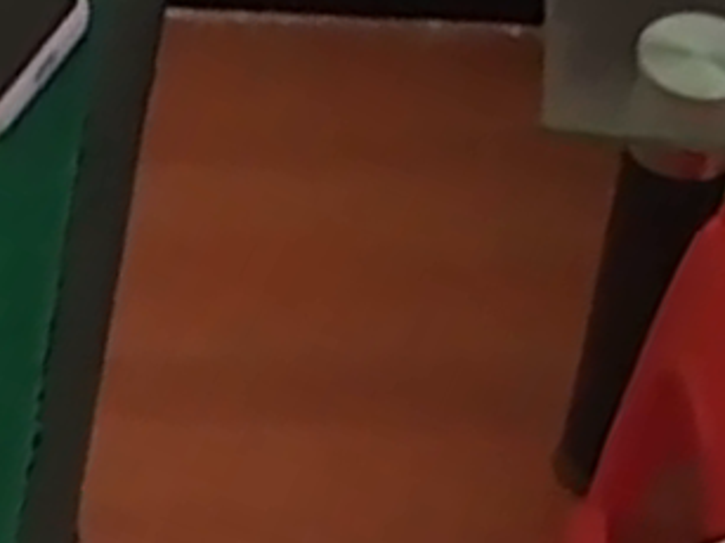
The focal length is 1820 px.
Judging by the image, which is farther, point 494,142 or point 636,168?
point 494,142

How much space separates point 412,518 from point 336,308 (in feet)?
0.606

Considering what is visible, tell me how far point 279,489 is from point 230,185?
0.824ft

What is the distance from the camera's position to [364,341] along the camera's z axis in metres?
1.494

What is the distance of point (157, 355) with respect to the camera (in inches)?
57.44

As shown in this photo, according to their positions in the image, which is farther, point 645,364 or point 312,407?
point 312,407

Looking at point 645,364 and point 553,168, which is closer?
point 645,364

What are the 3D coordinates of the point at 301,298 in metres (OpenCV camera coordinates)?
(-0.050, 0.022, 1.490)

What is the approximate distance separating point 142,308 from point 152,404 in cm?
7.8

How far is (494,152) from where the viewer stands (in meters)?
1.492

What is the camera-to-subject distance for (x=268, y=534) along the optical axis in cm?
147.5

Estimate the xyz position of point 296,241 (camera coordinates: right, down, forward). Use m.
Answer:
(-0.054, -0.024, 1.487)

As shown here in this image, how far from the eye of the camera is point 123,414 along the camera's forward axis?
1453 mm

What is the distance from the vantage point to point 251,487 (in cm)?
147.2

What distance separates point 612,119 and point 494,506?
19.43 inches

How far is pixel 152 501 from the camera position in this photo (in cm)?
145.8

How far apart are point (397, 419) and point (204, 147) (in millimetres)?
274

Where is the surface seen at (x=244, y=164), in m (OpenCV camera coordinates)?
(-0.097, -0.088, 1.502)

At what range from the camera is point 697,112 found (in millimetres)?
1106

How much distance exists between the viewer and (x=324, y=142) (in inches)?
59.57

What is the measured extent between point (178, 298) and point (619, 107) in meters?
0.487
